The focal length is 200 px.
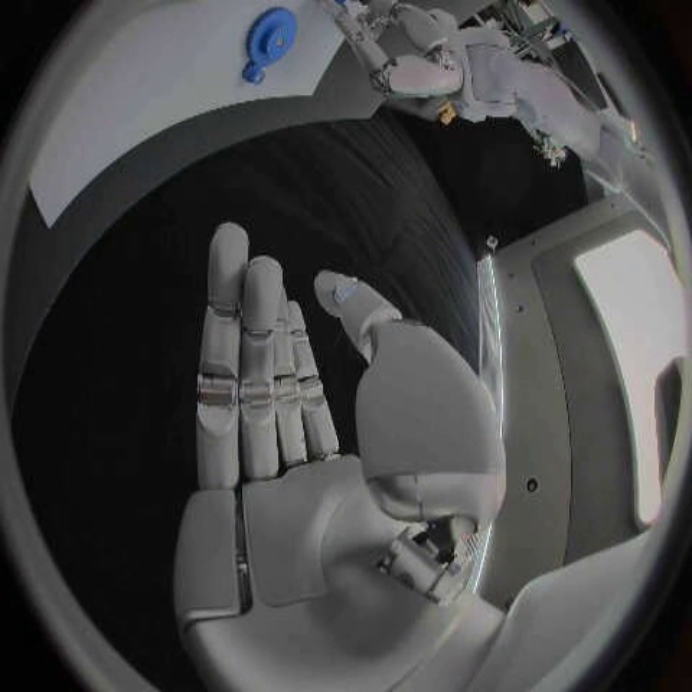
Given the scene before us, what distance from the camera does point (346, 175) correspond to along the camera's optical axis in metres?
0.95

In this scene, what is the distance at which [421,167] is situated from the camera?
1.80m

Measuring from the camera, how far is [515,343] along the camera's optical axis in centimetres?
144.1

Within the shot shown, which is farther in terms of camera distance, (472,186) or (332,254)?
(472,186)

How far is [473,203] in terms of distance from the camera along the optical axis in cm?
204.6

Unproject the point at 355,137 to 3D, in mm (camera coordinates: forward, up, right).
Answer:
(1089, 1198, 106)

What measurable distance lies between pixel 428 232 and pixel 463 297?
2.284 feet

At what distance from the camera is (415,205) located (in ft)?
4.67

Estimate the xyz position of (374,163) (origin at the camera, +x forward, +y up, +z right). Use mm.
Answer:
(1159, 1053, 243)

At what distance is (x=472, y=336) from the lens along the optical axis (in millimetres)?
1721

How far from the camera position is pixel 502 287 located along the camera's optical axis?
1.91m

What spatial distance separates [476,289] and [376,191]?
201.0cm

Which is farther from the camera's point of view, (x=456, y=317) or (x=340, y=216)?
(x=456, y=317)

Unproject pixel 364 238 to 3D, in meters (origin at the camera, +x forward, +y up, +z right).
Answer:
(0.931, 0.436, 0.120)

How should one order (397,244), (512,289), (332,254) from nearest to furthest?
(332,254)
(397,244)
(512,289)

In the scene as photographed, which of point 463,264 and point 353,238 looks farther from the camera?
point 463,264

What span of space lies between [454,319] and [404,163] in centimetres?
128.0

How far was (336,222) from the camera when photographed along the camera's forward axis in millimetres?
836

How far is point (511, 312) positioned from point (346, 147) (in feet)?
6.90

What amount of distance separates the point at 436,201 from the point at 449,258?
644mm

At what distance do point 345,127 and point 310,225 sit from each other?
0.91 metres

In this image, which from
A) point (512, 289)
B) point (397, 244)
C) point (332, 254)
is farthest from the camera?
point (512, 289)

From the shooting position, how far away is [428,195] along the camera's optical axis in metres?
1.70
